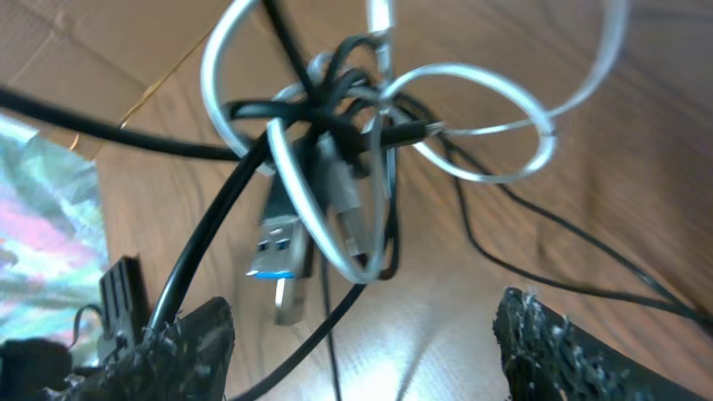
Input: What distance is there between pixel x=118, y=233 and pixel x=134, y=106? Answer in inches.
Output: Approx. 11.9 inches.
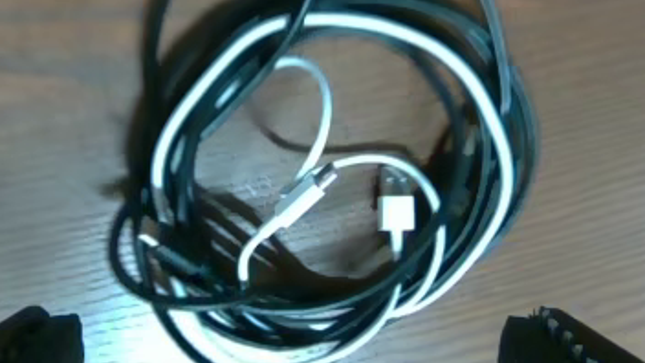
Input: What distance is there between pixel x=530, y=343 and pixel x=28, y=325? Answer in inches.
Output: Approx. 3.1 inches.
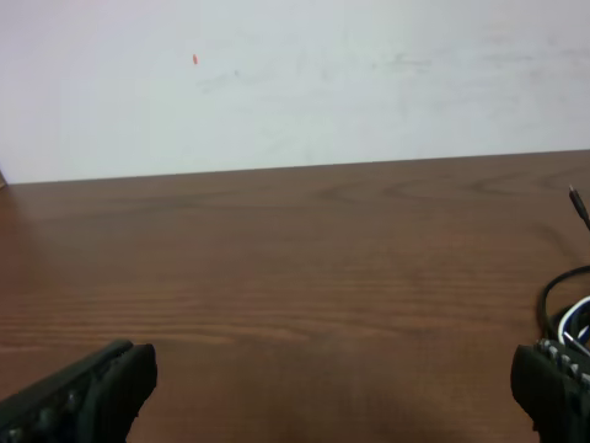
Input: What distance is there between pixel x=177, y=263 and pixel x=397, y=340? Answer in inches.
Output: Approx. 9.6 inches.
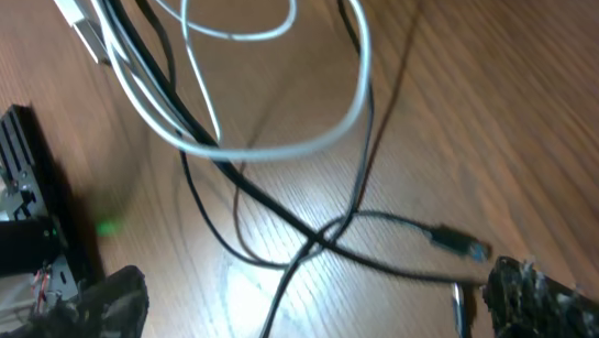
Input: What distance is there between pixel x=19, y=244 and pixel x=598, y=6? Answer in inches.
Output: Approx. 22.4 inches.
